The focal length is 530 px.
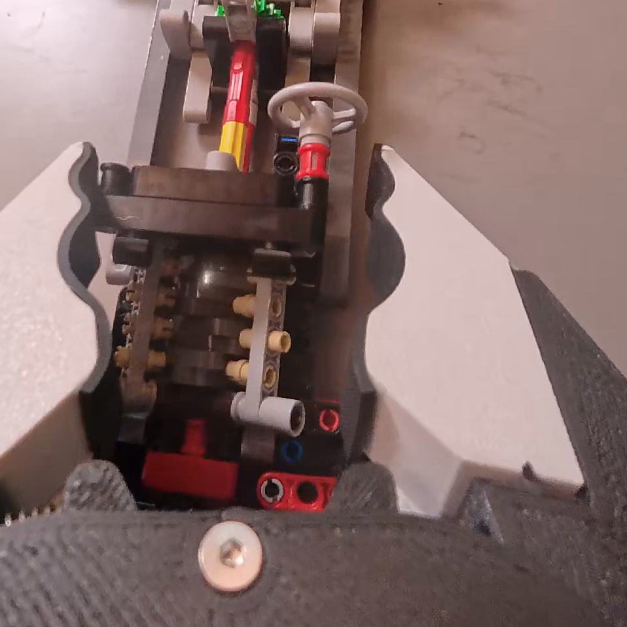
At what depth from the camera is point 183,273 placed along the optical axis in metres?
0.135

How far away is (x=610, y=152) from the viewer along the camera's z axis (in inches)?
6.87

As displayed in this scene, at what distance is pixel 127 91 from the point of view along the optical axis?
0.170 metres

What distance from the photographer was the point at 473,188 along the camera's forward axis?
172 mm

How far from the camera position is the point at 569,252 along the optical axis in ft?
0.560

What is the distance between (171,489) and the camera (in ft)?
0.423

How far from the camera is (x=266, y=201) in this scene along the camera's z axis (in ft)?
0.407

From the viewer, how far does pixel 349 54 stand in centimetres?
16.7
